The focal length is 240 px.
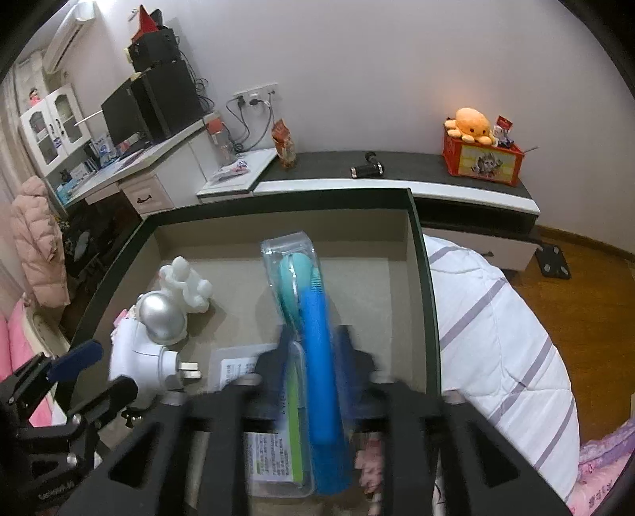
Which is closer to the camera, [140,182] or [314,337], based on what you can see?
[314,337]

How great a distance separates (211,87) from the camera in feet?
3.012

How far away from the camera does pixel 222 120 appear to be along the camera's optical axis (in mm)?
1063

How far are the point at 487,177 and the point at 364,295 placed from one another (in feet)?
3.181

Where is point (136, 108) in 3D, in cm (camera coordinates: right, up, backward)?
(-81.0, 75.2, -71.0)

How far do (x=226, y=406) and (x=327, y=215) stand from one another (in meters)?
0.172

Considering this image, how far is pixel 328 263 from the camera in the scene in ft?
0.695

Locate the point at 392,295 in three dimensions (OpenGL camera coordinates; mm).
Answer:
(61, -18, -180)

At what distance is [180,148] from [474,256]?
1143mm

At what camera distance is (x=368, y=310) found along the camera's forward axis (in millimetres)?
177

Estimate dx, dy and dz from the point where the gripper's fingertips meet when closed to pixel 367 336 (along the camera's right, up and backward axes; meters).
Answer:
(0.037, -0.008, -0.034)

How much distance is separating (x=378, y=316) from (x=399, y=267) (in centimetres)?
4.8

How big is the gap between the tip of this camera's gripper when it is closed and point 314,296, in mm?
24

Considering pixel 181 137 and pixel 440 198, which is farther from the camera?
pixel 181 137

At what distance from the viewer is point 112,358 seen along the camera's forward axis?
0.123 m

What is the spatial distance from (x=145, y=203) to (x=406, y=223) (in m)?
1.148

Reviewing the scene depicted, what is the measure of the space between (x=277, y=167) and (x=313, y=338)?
1117mm

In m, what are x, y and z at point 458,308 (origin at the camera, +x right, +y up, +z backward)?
(0.108, -0.027, -0.158)

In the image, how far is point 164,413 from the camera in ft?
0.175

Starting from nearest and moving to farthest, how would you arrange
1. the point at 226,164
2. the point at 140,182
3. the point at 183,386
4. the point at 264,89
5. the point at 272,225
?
the point at 183,386 → the point at 272,225 → the point at 140,182 → the point at 264,89 → the point at 226,164

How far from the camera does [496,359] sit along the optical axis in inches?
4.97

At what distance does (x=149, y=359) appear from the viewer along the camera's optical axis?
5.43 inches

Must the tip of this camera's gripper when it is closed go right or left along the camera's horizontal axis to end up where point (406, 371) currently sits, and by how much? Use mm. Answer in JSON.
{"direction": "right", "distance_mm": 58}

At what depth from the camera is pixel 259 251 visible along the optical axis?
0.236 meters

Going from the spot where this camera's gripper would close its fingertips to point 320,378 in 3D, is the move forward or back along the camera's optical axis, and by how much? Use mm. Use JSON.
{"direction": "back", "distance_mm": 39}

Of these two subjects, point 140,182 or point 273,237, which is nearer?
point 273,237

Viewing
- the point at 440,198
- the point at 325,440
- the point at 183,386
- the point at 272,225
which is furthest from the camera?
the point at 440,198
